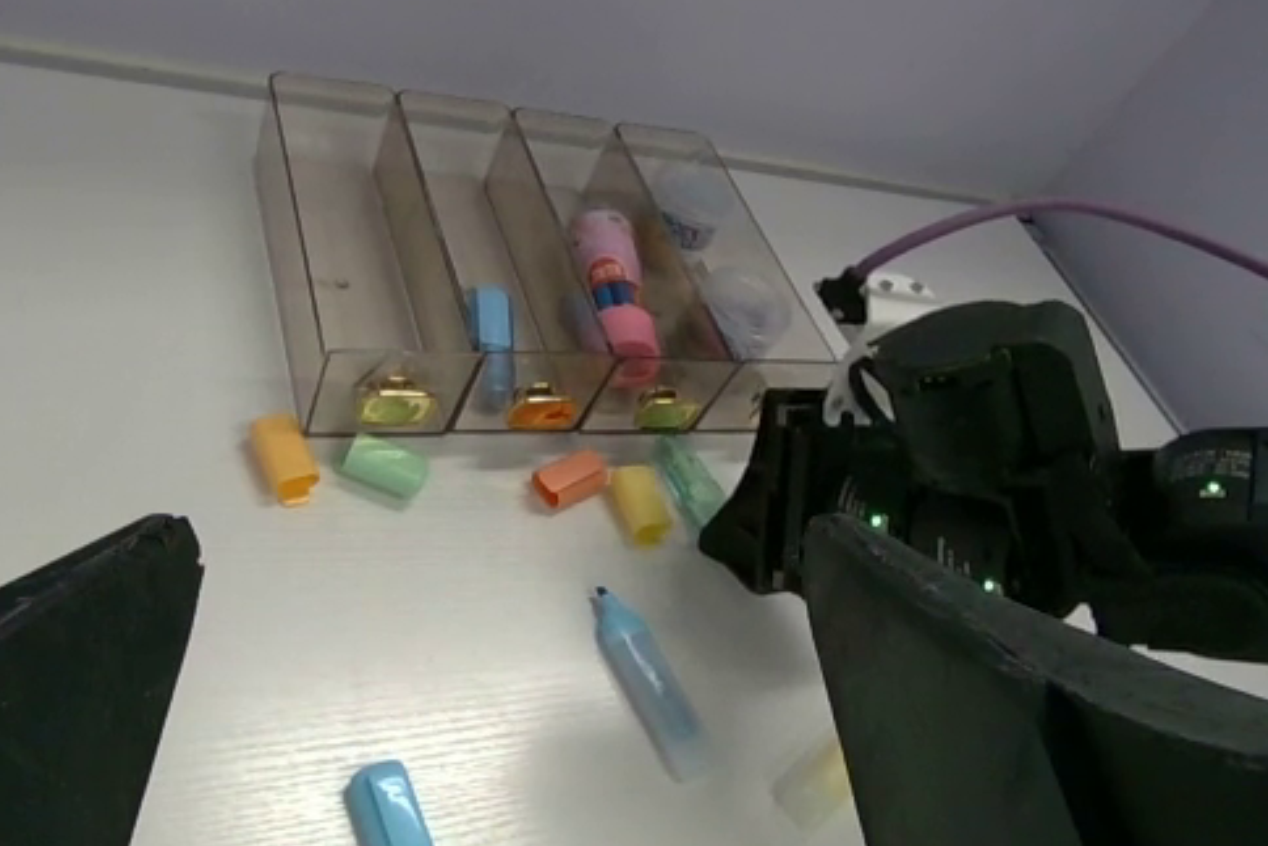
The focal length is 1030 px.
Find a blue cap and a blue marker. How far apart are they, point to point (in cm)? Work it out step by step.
Blue cap: pixel (391, 815), depth ≈ 39.8 cm
Blue marker: pixel (648, 679), depth ≈ 48.7 cm
Gap across the image ≈ 11.4 cm
Depth gap = 48.7 - 39.8 = 8.9 cm
Straight-line distance = √(gap across the image² + depth gap²) = √(11.4² + 8.9²) = 14.5 cm
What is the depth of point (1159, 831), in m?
0.07
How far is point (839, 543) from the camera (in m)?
0.14
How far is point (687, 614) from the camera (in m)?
0.53
